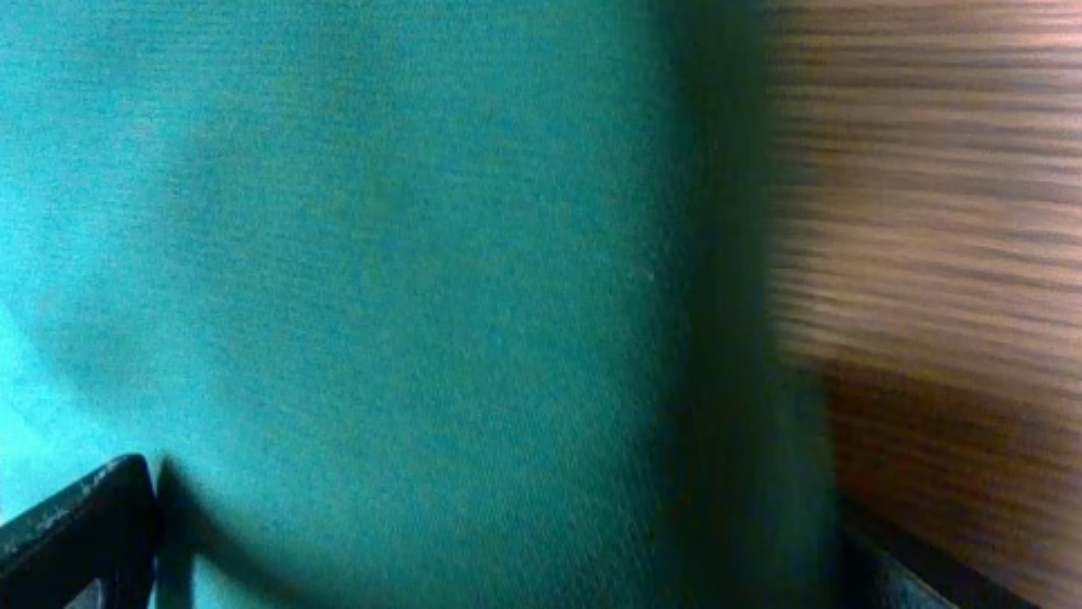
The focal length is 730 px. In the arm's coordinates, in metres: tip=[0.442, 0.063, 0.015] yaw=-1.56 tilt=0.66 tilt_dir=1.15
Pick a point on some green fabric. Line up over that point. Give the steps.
Green fabric: at (310, 238)
Going straight down, the gripper lands at: (474, 491)
Offset right in the picture ≈ -0.032 m
Offset up in the picture ≈ 0.030 m
Picture right, in the arm's axes = (cos(yaw), sin(yaw)) = (cos(-1.56), sin(-1.56)) = (0.011, -1.000)
Picture up, in the arm's axes = (-sin(yaw), cos(yaw)) = (1.000, 0.011)
Move = offset right · picture right + offset up · picture up = -0.032 · (0.011, -1.000) + 0.030 · (1.000, 0.011) = (0.030, 0.032) m
Target = tip + move = (0.442, 0.063) + (0.030, 0.032) = (0.472, 0.095) m
Distance to move = √(0.030² + 0.032²) = 0.044 m
Lined up before moving (within 0.02 m)? 0.044 ≥ 0.02, so no
